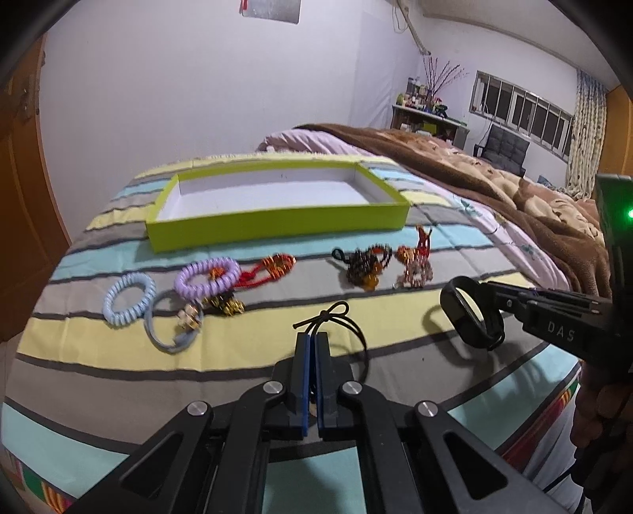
### I need to know which of the black wristband at (467, 316) and the striped bed cover at (396, 300) is farther from the camera.
(A) the black wristband
(B) the striped bed cover
(B)

### Report the depth value at the empty green box at (277, 225).
(A) 4.9 centimeters
(B) 10.4 centimeters
(C) 2.3 centimeters
(D) 22.5 centimeters
(D)

### So which is further, the spot at pixel (209, 137) or the spot at pixel (206, 101)?
(A) the spot at pixel (206, 101)
(B) the spot at pixel (209, 137)
(B)

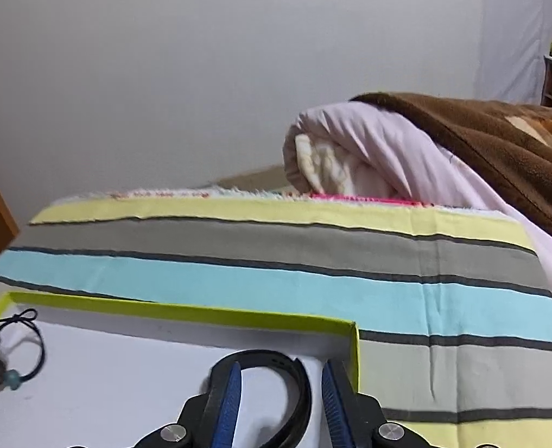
### I need to know which of the spot at pixel (515, 413) and the spot at pixel (486, 221) is farther from the camera.
(A) the spot at pixel (515, 413)
(B) the spot at pixel (486, 221)
(B)

### Report the depth value at the black wristband at (281, 399).
(A) 10.9 centimeters
(B) 16.1 centimeters
(C) 23.6 centimeters
(B)

### So which is further, the spot at pixel (478, 276) or the spot at pixel (240, 43)?
(A) the spot at pixel (478, 276)
(B) the spot at pixel (240, 43)
(B)

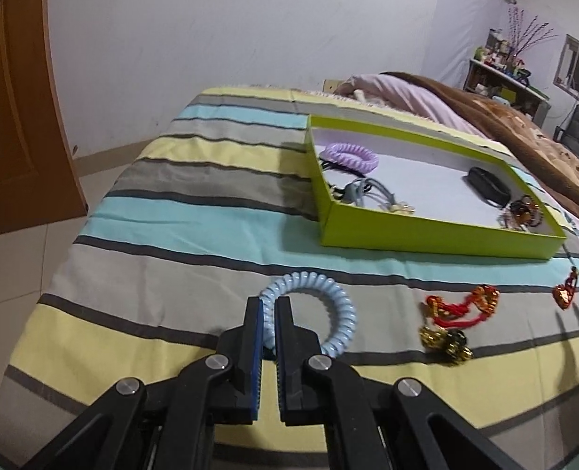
### I need to know which of the spot at pixel (399, 338) and the spot at pixel (120, 162) is farther from the camera.
(A) the spot at pixel (120, 162)
(B) the spot at pixel (399, 338)
(A)

### Report the depth value at the spot at pixel (224, 360).
(A) 3.8 centimeters
(B) 7.7 centimeters
(B)

### So which is further, the spot at pixel (224, 91) or the spot at pixel (301, 71)?
(A) the spot at pixel (224, 91)
(B) the spot at pixel (301, 71)
(B)

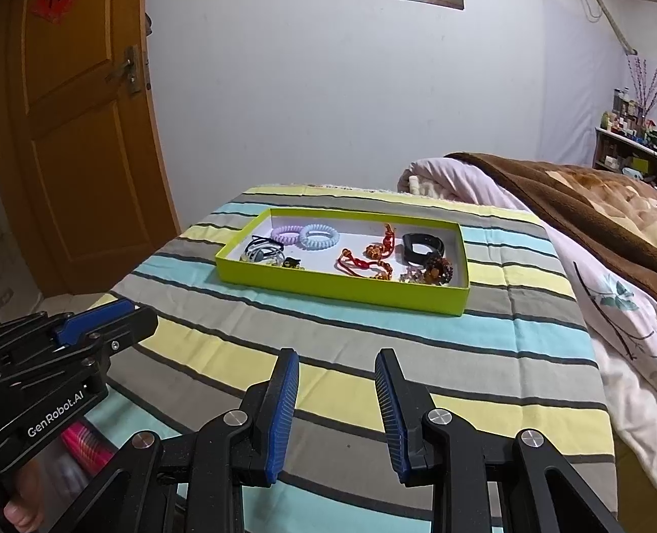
### I need to know which of the lime-green tray at (337, 295) and the spot at pixel (394, 493) is farther from the camera.
(A) the lime-green tray at (337, 295)
(B) the spot at pixel (394, 493)
(A)

### Report the depth value at the spot at pixel (558, 168).
(A) 35.3 centimeters
(B) 170.3 centimeters
(C) 77.6 centimeters
(C)

### So which is further, the spot at pixel (253, 33) or the spot at pixel (571, 146)?
(A) the spot at pixel (253, 33)
(B) the spot at pixel (571, 146)
(B)

